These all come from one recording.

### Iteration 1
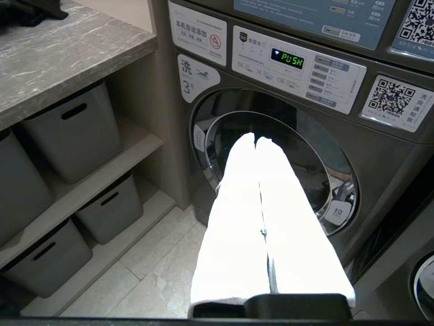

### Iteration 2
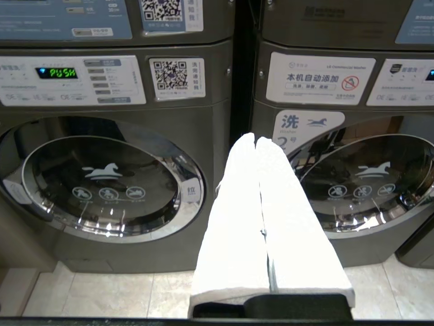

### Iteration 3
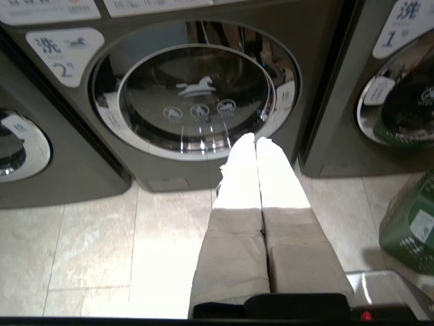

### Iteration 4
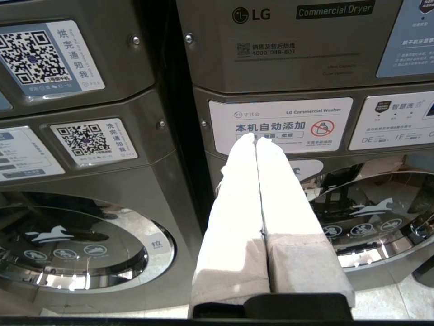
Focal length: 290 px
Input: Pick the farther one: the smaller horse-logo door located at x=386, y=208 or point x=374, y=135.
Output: The smaller horse-logo door located at x=386, y=208
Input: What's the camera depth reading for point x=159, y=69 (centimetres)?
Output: 39.4 cm
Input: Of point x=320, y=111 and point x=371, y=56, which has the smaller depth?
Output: Point x=371, y=56
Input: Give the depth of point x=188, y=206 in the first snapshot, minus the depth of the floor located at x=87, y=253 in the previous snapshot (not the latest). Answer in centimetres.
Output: 20.5 cm
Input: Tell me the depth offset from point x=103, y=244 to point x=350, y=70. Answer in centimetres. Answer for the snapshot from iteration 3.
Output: -52.2 cm
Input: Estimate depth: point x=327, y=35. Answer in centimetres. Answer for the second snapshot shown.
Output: 49.4 cm
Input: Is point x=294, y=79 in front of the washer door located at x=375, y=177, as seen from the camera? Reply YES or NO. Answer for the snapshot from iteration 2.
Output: YES
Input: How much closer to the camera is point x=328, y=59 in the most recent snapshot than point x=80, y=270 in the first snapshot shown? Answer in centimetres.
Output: 87.2 cm
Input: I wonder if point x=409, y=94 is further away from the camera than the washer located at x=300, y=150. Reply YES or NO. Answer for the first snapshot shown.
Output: NO
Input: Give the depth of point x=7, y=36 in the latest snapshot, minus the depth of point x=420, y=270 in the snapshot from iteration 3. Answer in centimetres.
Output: -72.3 cm
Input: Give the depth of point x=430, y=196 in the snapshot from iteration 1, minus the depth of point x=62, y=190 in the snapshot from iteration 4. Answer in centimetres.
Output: 9.7 cm
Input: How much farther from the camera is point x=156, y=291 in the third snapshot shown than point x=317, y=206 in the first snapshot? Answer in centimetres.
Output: 31.6 cm
